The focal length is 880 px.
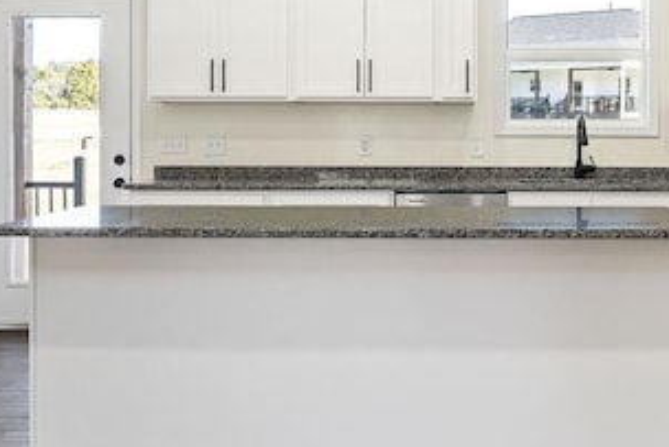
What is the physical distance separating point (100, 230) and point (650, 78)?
360 centimetres

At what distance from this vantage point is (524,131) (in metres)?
5.27

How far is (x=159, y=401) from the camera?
3058mm

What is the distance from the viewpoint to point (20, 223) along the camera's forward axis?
299 centimetres

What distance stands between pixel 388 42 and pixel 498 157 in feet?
3.30

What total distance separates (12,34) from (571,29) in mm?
3435

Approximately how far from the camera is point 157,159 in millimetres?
5558

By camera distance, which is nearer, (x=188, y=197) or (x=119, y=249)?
(x=119, y=249)

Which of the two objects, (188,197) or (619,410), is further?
(188,197)

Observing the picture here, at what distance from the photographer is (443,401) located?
9.66ft

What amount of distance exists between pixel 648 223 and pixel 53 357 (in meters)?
1.99

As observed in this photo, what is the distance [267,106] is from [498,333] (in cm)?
291

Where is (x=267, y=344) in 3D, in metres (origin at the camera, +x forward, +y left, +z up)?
(2.99, 0.21, -0.39)

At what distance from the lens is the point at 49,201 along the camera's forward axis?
5.67m

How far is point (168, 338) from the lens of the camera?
119 inches

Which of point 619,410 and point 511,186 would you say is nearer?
point 619,410

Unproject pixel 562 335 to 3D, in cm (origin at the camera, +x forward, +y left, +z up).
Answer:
(286, -75, -37)

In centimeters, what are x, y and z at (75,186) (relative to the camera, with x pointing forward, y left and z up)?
(560, 156, 24)

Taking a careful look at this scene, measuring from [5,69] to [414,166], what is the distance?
8.47 ft

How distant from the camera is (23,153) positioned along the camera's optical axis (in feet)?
18.6

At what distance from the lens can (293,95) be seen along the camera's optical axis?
5.09 meters
